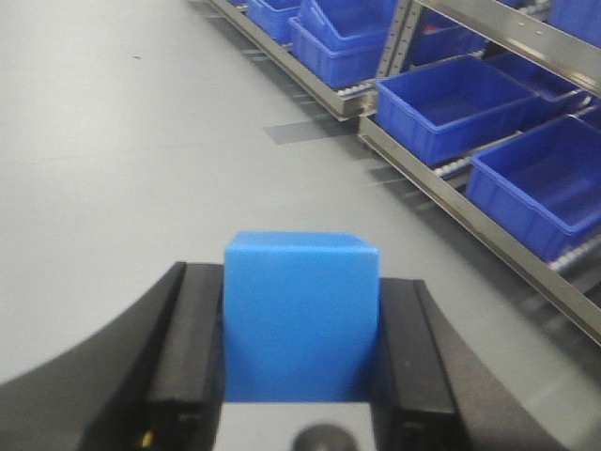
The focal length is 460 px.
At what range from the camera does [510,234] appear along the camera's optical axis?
4.497 ft

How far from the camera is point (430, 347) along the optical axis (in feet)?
0.31

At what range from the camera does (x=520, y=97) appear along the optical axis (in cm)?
167.4

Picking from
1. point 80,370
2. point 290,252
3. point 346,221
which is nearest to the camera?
point 80,370

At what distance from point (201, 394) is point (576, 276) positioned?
4.968 feet

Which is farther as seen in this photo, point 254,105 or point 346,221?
point 254,105

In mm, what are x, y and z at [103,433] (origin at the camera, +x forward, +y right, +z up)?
(64, -25, -31)

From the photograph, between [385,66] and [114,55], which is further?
[114,55]

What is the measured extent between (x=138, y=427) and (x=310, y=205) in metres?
1.56

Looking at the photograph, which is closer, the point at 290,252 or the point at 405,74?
the point at 290,252

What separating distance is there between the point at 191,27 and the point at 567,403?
2.41 m

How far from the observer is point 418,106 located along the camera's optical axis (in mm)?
1826

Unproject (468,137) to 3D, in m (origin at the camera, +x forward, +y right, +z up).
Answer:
(1.591, 0.613, 0.231)

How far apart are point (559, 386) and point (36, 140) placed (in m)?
1.80

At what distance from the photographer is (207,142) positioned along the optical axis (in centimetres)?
181.0

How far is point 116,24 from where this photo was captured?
2471 mm

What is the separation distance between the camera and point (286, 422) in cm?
111.5

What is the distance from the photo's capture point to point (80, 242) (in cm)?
133.8

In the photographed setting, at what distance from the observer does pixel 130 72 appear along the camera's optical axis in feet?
6.94

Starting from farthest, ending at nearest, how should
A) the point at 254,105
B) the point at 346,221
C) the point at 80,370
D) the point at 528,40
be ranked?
the point at 254,105
the point at 346,221
the point at 528,40
the point at 80,370

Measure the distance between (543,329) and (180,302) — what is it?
5.052 feet

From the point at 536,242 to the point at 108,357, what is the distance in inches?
56.45

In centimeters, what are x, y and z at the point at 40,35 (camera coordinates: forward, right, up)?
(224.1, -117.8, 81.2)
